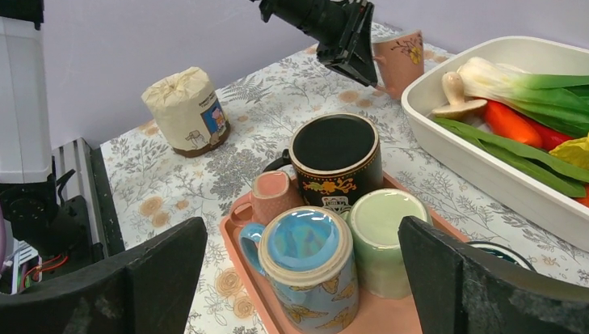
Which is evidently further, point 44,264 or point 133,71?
point 133,71

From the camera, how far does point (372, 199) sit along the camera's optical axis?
0.35m

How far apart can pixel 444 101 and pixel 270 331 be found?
0.43 metres

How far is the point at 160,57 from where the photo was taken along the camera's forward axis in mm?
763

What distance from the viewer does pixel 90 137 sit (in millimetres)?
782

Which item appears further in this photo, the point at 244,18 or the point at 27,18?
the point at 244,18

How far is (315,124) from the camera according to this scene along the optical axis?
1.378 feet

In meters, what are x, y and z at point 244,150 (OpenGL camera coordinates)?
(-0.088, 0.028, -0.621)

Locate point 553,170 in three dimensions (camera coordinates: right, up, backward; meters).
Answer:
(0.293, -0.004, -0.384)

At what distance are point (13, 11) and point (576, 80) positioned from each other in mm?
638

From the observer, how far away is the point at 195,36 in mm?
773

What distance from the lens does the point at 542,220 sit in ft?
1.26

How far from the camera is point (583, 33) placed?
1.628ft

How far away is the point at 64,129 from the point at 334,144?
0.64m

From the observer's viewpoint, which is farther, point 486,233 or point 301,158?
point 486,233

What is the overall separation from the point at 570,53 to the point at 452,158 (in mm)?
255

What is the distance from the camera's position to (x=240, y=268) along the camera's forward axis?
410 millimetres
